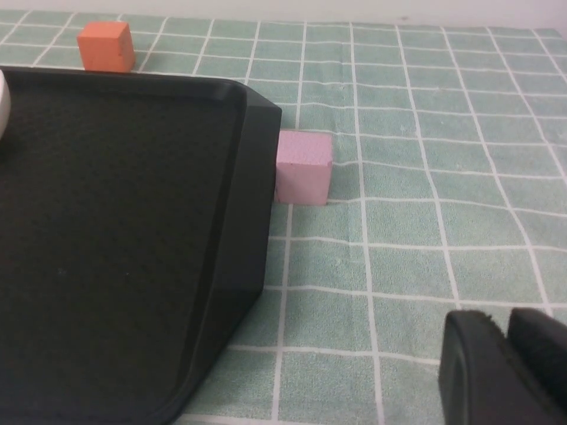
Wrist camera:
please estimate depth for the tray at (68, 236)
327 mm or so.
I'd like to know the distance between the tray at (68, 236) and pixel (227, 147).
Straight line: 136 mm.
Tell me the distance between the camera and pixel (235, 23).
622 mm, roughly.
